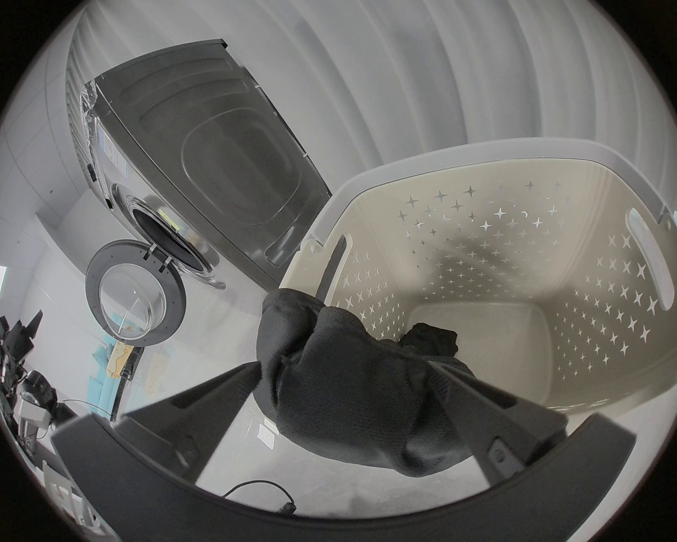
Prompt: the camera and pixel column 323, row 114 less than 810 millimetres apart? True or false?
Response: true

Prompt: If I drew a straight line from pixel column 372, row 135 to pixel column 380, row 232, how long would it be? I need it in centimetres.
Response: 30.9 centimetres

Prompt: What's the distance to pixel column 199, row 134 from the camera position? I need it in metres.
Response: 0.246 metres

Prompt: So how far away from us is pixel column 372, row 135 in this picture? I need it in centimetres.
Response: 39.8 centimetres

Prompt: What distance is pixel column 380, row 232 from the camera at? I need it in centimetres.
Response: 27.8 centimetres

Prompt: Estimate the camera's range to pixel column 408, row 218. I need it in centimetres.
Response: 25.9 centimetres

